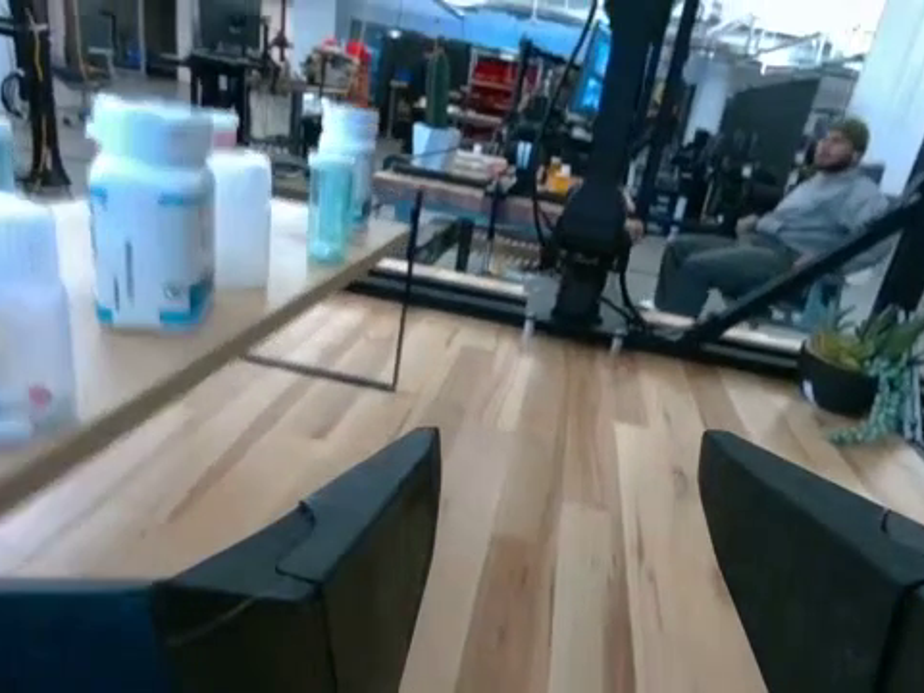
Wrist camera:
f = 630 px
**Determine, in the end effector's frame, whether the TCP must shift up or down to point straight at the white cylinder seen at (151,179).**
The gripper should go up.

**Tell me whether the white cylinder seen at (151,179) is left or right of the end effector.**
Left, judging by the image.

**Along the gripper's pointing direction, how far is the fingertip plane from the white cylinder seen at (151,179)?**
Approximately 13.0 cm.

